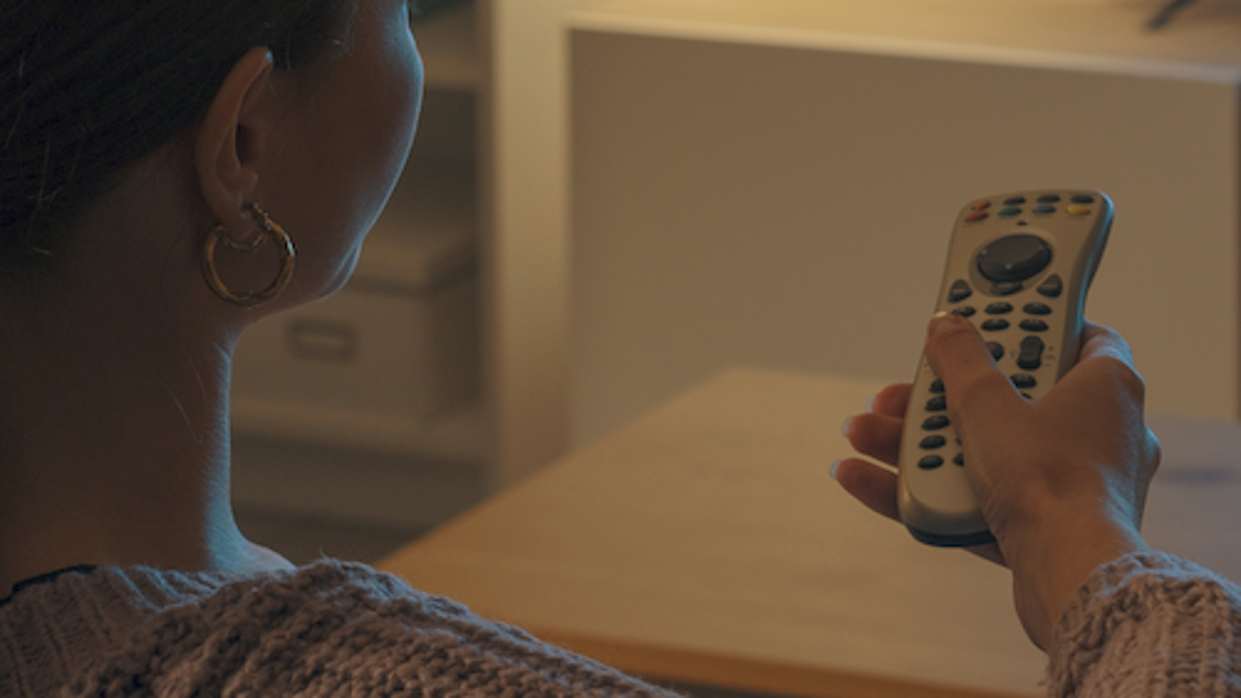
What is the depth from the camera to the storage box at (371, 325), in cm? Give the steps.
Edge pixels: (237, 344), (478, 342)
Real size across the line of sight: about 25.4 cm
Apparent size = sqrt((478 - 237)^2 + (344 - 342)^2) = 241 px
Focal length: about 3440 px
Depth = focal length * real size / apparent size = 3440 * 25.4 / 241 = 362.6 cm
